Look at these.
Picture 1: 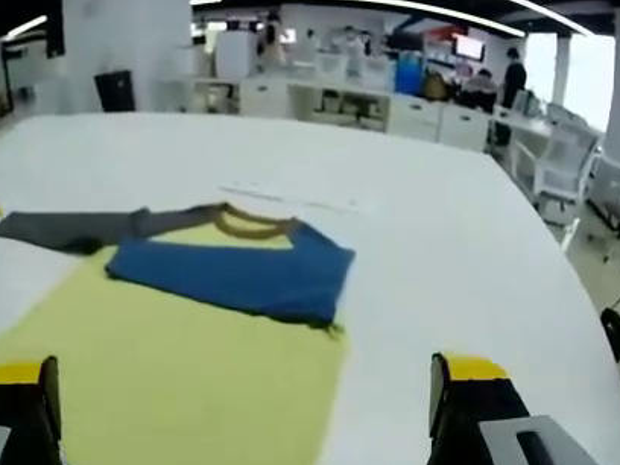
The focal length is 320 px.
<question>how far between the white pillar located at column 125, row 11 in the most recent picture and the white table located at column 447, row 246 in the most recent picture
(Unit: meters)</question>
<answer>About 3.102 m</answer>
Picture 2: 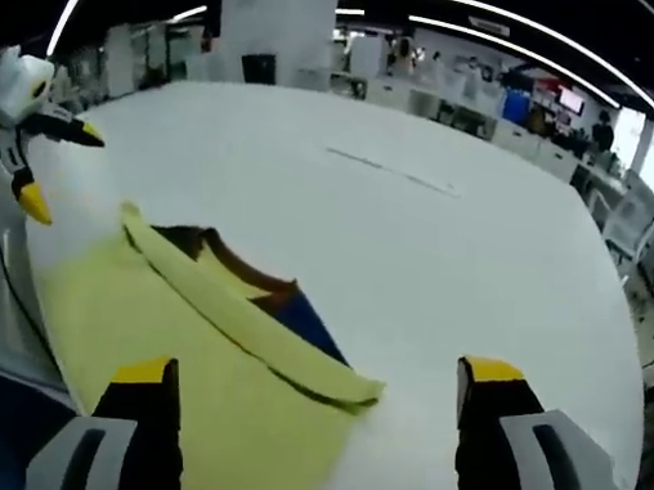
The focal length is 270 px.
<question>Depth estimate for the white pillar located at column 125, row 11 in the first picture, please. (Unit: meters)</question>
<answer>About 2.028 m</answer>
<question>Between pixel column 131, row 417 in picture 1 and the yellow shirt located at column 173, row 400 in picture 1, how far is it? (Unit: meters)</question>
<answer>About 0.043 m</answer>
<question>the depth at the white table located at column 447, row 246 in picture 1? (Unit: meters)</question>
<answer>About 0.509 m</answer>
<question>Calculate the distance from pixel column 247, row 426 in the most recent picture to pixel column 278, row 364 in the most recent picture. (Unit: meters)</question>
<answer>About 0.056 m</answer>
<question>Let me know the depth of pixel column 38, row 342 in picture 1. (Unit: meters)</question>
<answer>About 0.248 m</answer>
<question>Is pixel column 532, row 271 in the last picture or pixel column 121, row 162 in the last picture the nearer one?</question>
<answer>Pixel column 532, row 271 in the last picture</answer>
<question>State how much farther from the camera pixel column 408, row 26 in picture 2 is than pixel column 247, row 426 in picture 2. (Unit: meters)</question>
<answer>About 4.288 m</answer>
